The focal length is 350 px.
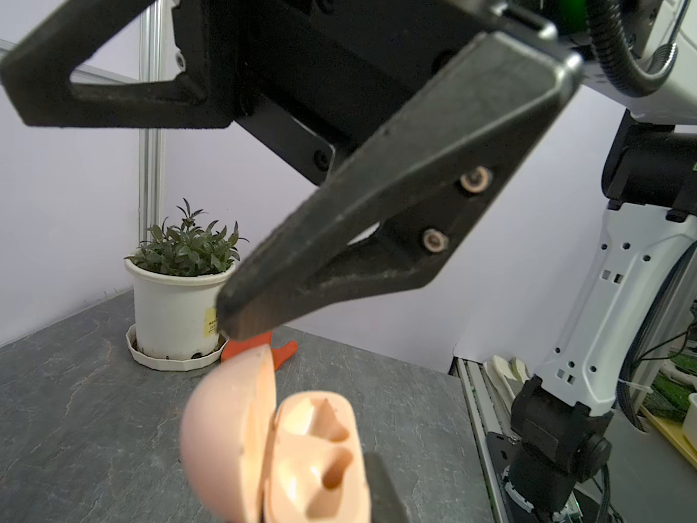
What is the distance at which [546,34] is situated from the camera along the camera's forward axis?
0.286 ft

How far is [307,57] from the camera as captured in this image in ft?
0.391

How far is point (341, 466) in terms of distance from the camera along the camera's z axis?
0.233 feet

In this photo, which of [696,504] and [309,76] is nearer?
[309,76]

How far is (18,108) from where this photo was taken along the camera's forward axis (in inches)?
3.09

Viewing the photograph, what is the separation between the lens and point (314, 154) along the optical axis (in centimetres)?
13.0

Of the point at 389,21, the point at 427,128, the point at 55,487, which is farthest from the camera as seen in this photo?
the point at 55,487

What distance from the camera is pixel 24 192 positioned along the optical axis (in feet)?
1.649

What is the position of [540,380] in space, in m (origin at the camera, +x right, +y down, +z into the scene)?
(0.207, 0.123, 0.414)

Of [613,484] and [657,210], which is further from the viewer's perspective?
[613,484]

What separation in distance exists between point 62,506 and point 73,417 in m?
0.120

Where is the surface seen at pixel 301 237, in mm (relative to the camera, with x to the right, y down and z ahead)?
(-9, -4, 63)

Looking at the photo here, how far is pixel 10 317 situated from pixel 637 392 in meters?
1.075

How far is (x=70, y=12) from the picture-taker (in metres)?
0.079

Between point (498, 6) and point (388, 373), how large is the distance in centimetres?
61.5

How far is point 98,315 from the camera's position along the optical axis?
60.5 cm

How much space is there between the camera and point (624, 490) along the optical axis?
20.15 inches

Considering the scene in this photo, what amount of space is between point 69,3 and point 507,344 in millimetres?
806

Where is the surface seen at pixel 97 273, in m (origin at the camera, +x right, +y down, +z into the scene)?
(-0.513, 0.022, 0.668)

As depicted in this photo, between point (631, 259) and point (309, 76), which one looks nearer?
point (309, 76)

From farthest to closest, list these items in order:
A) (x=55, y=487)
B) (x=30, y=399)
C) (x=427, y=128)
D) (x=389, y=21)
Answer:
(x=30, y=399), (x=55, y=487), (x=389, y=21), (x=427, y=128)

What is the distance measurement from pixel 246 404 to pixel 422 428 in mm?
521
